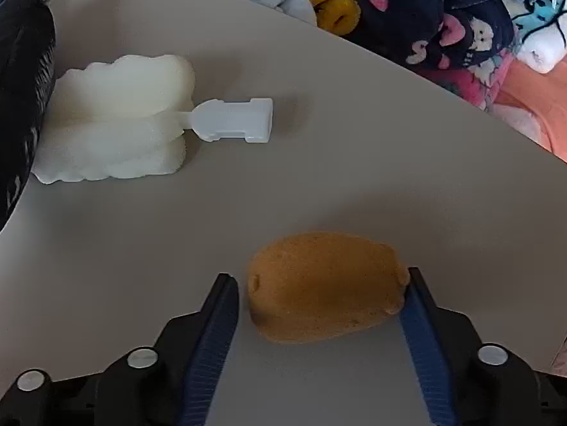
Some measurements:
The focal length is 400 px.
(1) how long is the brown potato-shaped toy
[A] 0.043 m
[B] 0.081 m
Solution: A
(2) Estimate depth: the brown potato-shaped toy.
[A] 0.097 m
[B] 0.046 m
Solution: A
